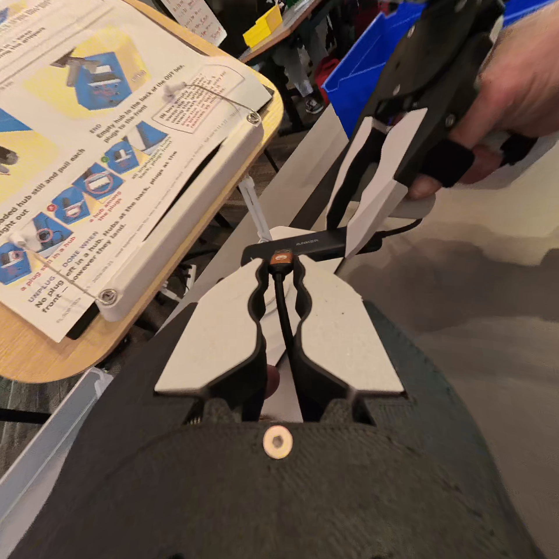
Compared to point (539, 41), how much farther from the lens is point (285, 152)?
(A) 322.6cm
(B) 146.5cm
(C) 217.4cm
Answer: C
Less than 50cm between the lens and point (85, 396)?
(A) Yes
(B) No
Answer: A
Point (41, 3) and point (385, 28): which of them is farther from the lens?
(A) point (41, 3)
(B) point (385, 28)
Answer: B
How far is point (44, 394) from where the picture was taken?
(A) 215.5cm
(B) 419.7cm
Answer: A
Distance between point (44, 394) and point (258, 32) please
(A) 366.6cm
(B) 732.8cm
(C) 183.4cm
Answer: A
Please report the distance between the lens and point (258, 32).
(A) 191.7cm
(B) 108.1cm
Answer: A
